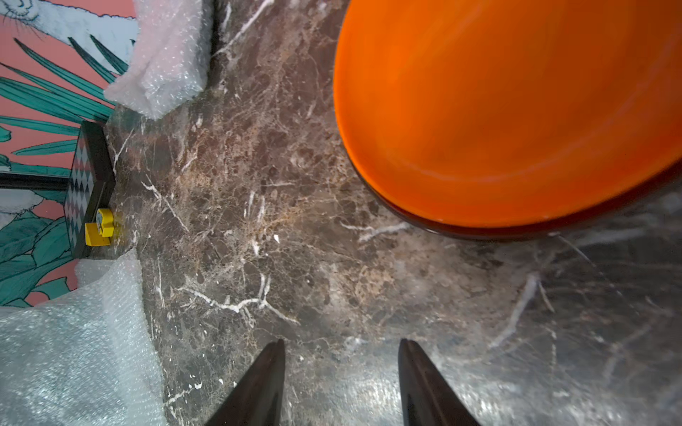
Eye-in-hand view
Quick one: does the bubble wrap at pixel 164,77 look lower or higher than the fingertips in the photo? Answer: higher
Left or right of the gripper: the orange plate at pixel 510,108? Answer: right
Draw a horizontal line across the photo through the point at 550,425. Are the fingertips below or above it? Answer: above
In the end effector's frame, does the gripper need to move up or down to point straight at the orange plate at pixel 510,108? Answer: up
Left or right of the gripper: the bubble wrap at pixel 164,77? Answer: left
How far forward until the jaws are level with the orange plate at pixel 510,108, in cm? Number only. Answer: 5.4
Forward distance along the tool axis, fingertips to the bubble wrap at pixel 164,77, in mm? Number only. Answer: 215
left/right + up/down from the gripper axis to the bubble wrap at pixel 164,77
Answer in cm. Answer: 17.9 to the left / 9.9 up
